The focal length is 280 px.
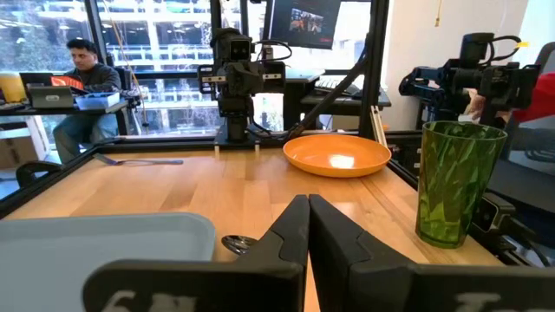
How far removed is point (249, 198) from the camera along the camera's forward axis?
0.52 m

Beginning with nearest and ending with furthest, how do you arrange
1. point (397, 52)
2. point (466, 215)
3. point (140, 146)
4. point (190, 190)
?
1. point (466, 215)
2. point (190, 190)
3. point (140, 146)
4. point (397, 52)

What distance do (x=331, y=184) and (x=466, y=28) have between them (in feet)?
10.10

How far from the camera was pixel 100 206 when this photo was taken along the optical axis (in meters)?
0.48

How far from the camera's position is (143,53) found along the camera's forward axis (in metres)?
2.96

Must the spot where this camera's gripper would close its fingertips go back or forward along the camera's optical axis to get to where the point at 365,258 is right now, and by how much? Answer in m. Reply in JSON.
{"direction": "back", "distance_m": 0.050}

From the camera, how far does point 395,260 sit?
0.06 metres

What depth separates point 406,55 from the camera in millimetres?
2779

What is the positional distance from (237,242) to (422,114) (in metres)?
3.13

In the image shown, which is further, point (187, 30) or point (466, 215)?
point (187, 30)

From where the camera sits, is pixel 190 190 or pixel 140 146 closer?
pixel 190 190

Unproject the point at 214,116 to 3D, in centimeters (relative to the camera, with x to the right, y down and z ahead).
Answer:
(-75.3, -48.4, 323.2)

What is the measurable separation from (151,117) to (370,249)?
3.43 m

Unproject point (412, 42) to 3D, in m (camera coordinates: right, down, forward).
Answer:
(1.302, -1.148, 2.742)

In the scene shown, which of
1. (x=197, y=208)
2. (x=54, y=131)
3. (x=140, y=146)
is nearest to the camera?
(x=197, y=208)

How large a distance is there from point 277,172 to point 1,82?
2077 mm

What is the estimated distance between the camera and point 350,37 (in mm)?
3230

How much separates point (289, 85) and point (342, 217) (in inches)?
43.41

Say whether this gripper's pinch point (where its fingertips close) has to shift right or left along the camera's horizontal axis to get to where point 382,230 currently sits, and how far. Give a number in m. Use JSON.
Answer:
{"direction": "right", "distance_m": 0.143}

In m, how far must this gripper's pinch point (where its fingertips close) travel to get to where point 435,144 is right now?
0.31

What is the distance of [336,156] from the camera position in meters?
0.72

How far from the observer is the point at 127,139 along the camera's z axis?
2.634ft

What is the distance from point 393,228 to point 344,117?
2.431ft

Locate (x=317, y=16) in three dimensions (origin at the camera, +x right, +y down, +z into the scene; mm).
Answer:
(169, -633, 1248)

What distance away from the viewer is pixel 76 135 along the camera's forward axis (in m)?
2.22

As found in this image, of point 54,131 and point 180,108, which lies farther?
point 180,108

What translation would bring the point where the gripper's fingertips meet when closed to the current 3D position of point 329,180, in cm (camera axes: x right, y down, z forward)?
(9.5, 2.8, 48.5)
